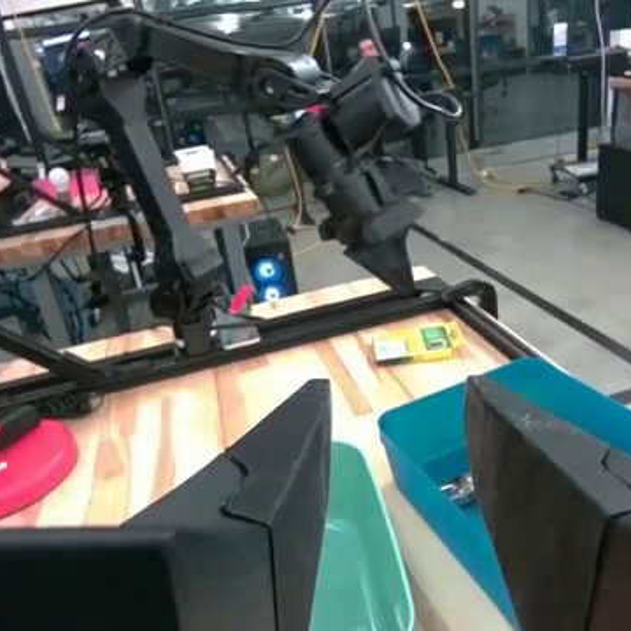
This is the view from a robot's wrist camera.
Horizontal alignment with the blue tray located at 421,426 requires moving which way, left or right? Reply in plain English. For the blue tray located at 421,426, it's right.
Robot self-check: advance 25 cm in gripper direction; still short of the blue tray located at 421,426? Yes
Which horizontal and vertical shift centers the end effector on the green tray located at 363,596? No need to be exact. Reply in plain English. The move is 0 cm to the left and 29 cm down.
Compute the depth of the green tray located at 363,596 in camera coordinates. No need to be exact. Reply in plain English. It's 42 cm away.
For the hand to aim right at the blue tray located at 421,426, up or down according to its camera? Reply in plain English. Down from the camera's view.
